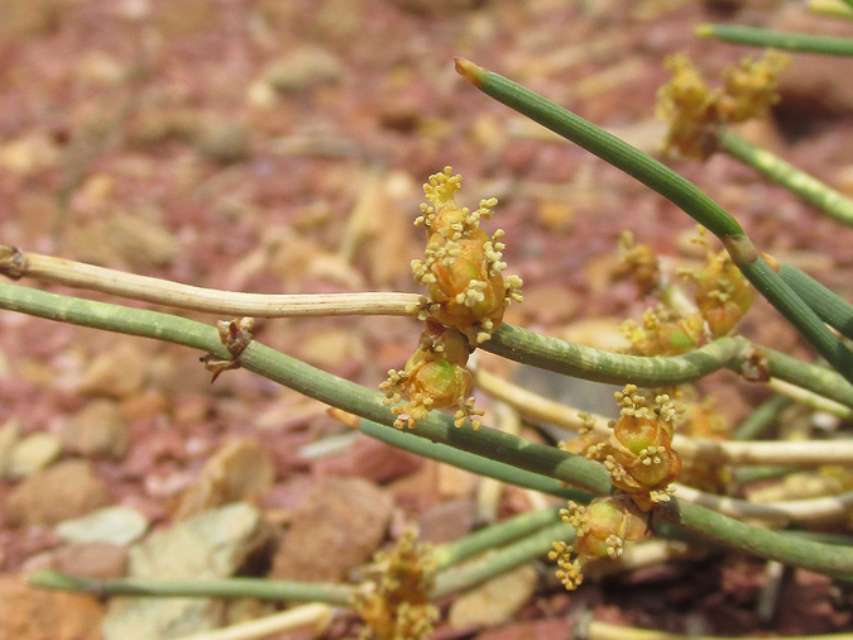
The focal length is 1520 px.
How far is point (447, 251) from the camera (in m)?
0.113
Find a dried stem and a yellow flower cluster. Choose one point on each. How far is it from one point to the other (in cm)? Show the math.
Dried stem: pixel (178, 290), depth: about 12.0 cm
Yellow flower cluster: pixel (450, 304), depth: about 11.5 cm
Offset in the image plane: about 2.1 cm
Depth offset = 12.0 - 11.5 = 0.5 cm
Straight-line distance = sqrt(offset in the image plane^2 + depth offset^2) = sqrt(2.1^2 + 0.5^2) = 2.2 cm
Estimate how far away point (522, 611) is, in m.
0.185
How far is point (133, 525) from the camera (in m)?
0.217
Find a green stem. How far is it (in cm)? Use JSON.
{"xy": [212, 348], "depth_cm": 12.5}
